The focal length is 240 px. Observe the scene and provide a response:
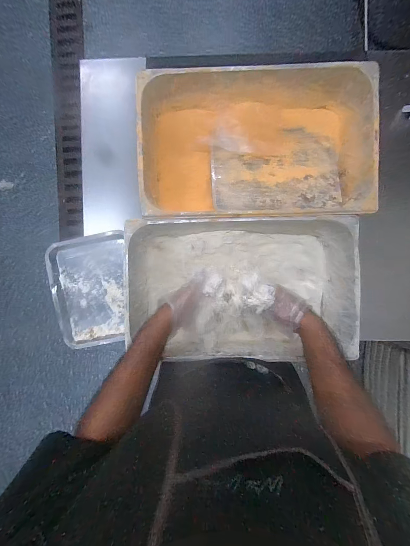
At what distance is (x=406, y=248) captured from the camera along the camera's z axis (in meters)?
1.078

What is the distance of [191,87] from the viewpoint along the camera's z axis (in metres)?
0.580

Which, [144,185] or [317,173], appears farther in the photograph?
[317,173]

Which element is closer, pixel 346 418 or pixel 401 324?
pixel 346 418

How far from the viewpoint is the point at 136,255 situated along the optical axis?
0.574 metres

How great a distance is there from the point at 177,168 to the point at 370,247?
113.8 cm

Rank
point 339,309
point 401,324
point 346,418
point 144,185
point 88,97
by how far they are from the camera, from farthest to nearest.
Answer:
point 401,324, point 88,97, point 339,309, point 144,185, point 346,418

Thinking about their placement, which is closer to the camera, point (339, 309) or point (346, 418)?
point (346, 418)

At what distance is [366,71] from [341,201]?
26.8cm

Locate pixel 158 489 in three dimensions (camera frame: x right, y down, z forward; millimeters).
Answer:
(-74, 345, 376)

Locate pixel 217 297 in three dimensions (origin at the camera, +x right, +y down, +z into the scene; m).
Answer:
(0.026, 0.052, 0.504)

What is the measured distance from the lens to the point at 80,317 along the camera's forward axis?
684 mm

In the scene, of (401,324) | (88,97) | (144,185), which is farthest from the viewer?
(401,324)

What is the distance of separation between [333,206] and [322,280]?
19.6 centimetres

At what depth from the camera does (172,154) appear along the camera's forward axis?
677mm

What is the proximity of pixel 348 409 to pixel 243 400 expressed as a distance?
0.598 feet

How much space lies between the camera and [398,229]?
107.7cm

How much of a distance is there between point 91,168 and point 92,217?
14.2cm

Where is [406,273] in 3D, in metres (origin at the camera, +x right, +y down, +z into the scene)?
(0.954, 0.001, 1.115)

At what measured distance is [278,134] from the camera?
62.9 centimetres

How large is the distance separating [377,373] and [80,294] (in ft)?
5.179

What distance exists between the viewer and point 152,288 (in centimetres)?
66.5

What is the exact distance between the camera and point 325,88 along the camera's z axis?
0.592 meters
